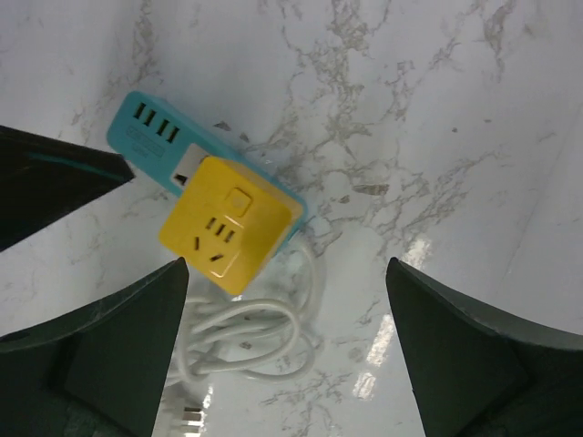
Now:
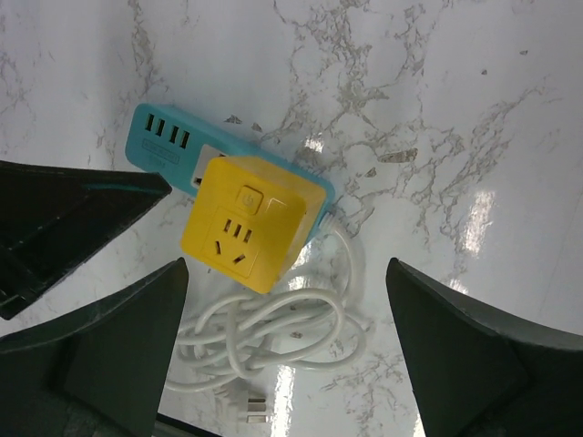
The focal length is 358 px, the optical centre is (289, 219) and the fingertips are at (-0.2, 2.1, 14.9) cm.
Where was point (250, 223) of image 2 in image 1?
[234, 225]
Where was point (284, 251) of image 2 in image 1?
[263, 257]
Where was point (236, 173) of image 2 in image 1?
[229, 174]
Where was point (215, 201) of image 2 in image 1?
[203, 198]
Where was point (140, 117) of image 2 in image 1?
[130, 104]
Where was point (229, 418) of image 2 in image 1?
[161, 425]
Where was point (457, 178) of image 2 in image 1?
[419, 218]
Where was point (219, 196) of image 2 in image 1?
[208, 193]
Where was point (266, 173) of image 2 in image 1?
[255, 180]
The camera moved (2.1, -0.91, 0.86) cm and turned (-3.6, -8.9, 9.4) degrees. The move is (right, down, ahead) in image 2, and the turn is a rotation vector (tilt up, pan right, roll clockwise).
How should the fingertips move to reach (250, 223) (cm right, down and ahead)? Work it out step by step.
In image 1: (234, 225)
Lens distortion: small
Without the rotation = (234, 225) rotated by (3.6, 8.9, -9.4) degrees = (290, 207)
Parallax in x = 290 - 250 = 40 px
Pixels from centre = 290 - 289 = 1 px
Depth = (focal length * move right - pixels from centre * move ahead) / parallax = (358 * 2.1 - 1 * 0.86) / 40 = (751.8 - 0.86) / 40 = 750.94 / 40 = 18.8 cm
Right of the camera = (x - centre x) * depth / focal length = (250 - 289) * 18.8 / 358 = -2.0 cm
Down from the camera = (y - centre y) * depth / focal length = (223 - 219) * 18.8 / 358 = 0.2 cm
Offset = (right, down, depth) - fingertips = (-2.0, 0.2, 18.8) - (-0.2, 2.1, 14.9) = (-1.8, -1.9, 3.9) cm
Between the fingers? no
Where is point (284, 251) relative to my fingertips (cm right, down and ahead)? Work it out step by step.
In image 1: (263, 257)
Lens distortion: small
Without the rotation = (263, 257) rotated by (3.6, 8.9, -9.4) degrees = (323, 234)
Parallax in x = 323 - 284 = 39 px
Pixels from centre = 323 - 289 = 34 px
Depth = (focal length * move right - pixels from centre * move ahead) / parallax = (358 * 2.1 - 34 * 0.86) / 39 = (751.8 - 29.24) / 39 = 722.56 / 39 = 18.5 cm
Right of the camera = (x - centre x) * depth / focal length = (284 - 289) * 18.5 / 358 = -0.3 cm
Down from the camera = (y - centre y) * depth / focal length = (251 - 219) * 18.5 / 358 = 1.7 cm
Offset = (right, down, depth) - fingertips = (-0.3, 1.7, 18.5) - (-0.2, 2.1, 14.9) = (-0.1, -0.4, 3.6) cm
Between the fingers? no
